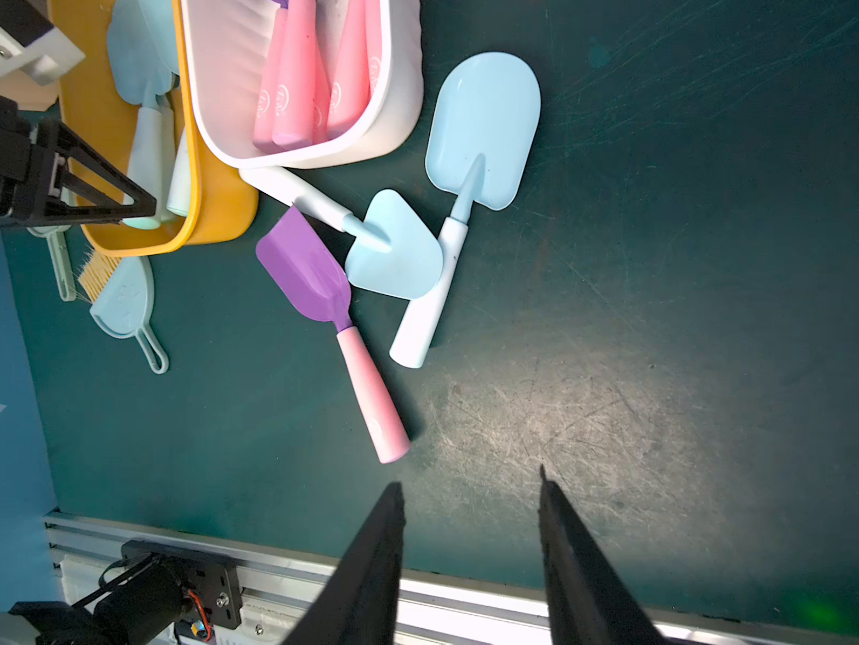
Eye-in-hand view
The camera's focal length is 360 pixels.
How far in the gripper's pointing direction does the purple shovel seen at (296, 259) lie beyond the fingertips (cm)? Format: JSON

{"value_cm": 22.0}

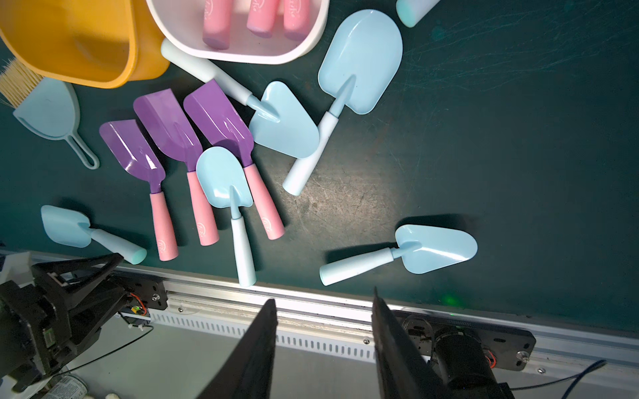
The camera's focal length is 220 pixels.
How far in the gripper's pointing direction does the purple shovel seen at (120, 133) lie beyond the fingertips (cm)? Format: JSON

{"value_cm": 23.3}

